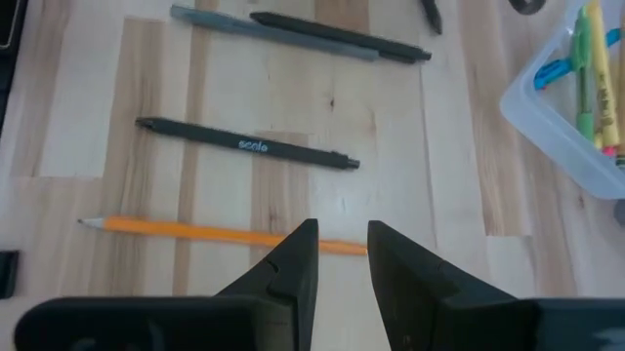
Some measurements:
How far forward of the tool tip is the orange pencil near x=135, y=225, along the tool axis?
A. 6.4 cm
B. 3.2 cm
A
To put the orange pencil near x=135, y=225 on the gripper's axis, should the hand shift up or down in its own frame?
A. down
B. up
A
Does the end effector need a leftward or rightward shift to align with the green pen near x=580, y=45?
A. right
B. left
A
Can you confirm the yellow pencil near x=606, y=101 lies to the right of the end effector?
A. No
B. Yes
B
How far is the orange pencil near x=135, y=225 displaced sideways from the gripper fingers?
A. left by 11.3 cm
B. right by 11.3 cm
A
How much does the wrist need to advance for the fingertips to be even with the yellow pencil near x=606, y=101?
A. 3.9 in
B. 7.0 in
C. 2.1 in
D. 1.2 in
B
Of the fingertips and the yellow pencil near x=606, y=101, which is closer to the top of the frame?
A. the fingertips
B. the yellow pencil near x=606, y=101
B
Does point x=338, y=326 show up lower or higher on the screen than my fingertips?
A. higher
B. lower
B
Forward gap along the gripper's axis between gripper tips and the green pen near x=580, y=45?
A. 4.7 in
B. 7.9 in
B
